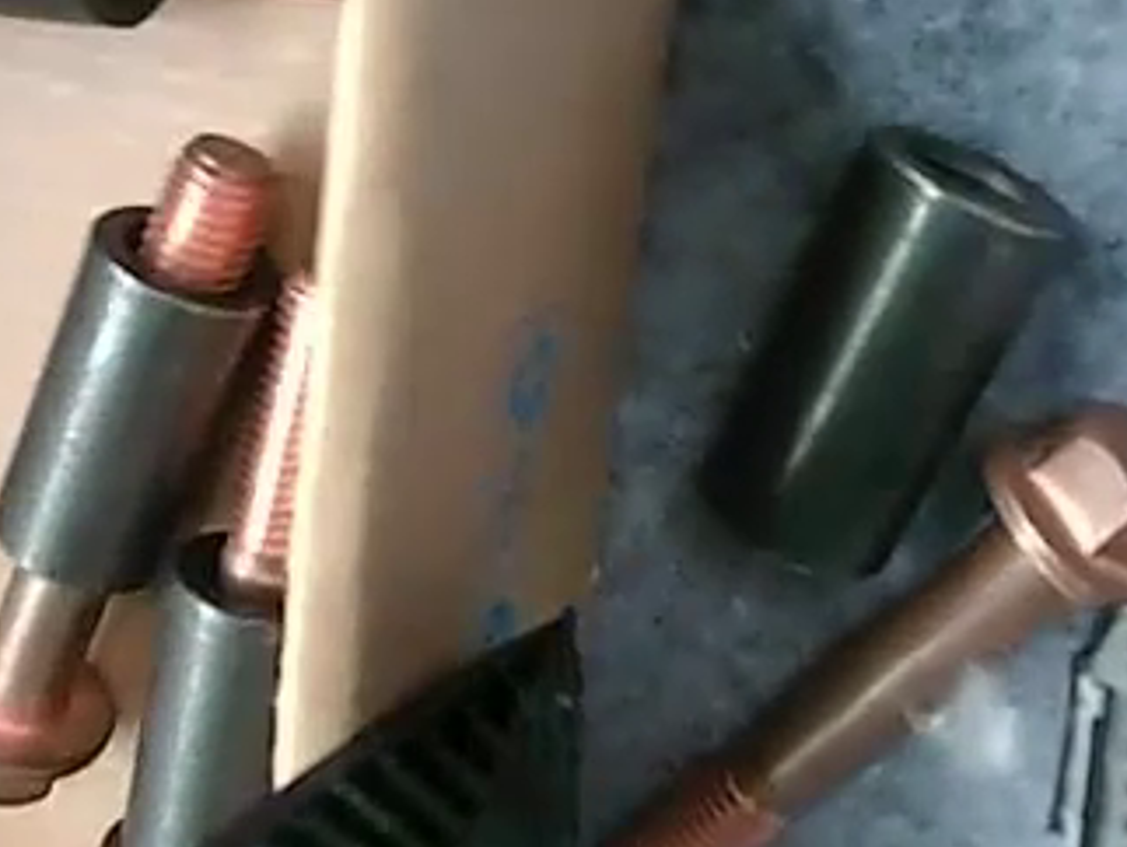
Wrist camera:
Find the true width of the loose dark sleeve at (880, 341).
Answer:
Width-wise, the loose dark sleeve at (880, 341) comes in at 1.8 cm.
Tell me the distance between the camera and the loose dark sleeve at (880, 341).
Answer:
Looking through the camera, the loose dark sleeve at (880, 341) is about 12.2 cm away.
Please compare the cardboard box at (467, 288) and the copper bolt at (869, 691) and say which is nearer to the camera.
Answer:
Of the cardboard box at (467, 288) and the copper bolt at (869, 691), the lower depth value goes to the cardboard box.
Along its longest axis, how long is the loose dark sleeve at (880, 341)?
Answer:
The longest measurement of the loose dark sleeve at (880, 341) is around 3.7 cm.
